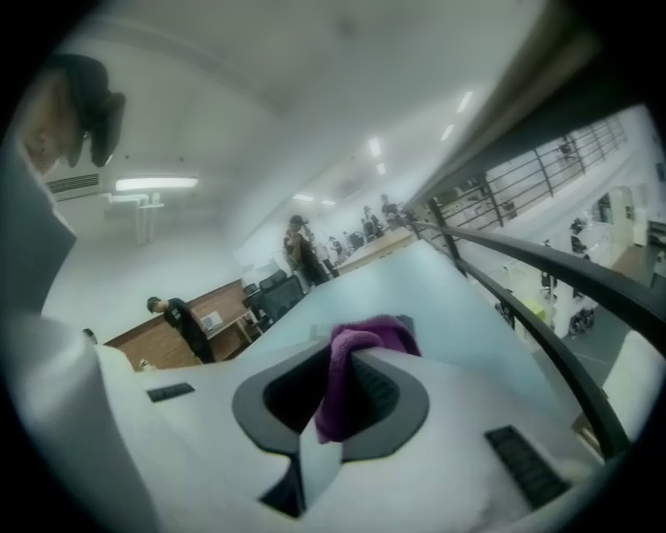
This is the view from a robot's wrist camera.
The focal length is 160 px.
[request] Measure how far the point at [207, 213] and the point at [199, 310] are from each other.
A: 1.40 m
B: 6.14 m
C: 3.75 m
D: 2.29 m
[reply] D
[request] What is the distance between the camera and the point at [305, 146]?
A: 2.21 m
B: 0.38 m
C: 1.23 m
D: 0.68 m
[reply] A
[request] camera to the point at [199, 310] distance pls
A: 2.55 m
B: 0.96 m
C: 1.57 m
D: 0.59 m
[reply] A
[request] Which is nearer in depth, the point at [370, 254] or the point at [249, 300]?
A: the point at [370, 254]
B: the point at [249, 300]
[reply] A
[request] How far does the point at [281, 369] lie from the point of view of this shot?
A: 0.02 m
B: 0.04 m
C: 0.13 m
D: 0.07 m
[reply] D
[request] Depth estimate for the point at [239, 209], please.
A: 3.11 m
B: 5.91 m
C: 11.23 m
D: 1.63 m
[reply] A
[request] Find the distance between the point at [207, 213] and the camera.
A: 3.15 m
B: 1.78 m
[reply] A
